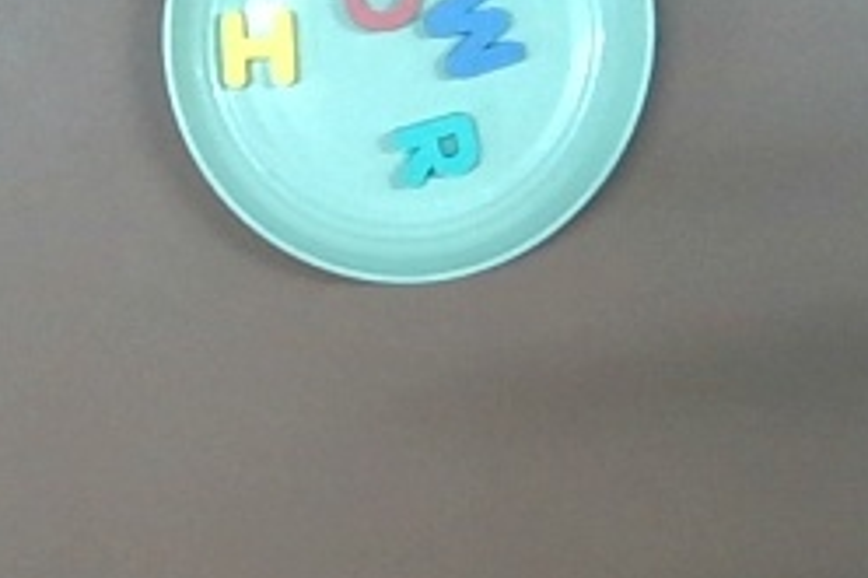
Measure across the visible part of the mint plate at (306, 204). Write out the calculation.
True size ≈ 20.1 cm
Opposite edges: (162, 35), (656, 35)
Size in pixels = 656 - 162 = 494 px
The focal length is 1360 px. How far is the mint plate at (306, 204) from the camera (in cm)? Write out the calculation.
Distance = focal length × true size / size in pixels = 1360 × 20.1 / 494 = 55.3 cm
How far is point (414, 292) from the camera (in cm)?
59.7
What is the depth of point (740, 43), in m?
0.574
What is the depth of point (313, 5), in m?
0.570
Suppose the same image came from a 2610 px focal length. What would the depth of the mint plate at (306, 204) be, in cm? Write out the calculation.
Distance = focal length × true size / size in pixels = 2610 × 20.1 / 494 = 106.2 cm
